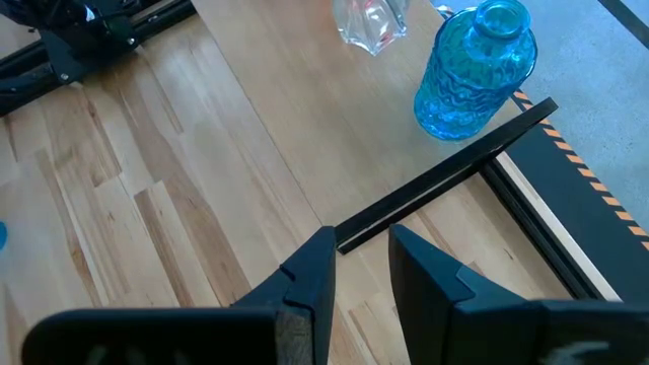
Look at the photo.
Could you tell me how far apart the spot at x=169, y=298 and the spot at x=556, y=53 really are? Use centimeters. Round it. approx. 163 centimeters
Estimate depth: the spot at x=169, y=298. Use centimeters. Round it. approx. 41 centimeters
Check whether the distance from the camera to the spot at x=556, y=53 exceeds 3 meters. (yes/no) no
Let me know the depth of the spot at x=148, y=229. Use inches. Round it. approx. 17 inches
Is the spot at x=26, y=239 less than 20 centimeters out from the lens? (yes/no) no
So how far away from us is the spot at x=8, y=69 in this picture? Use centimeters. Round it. approx. 49 centimeters
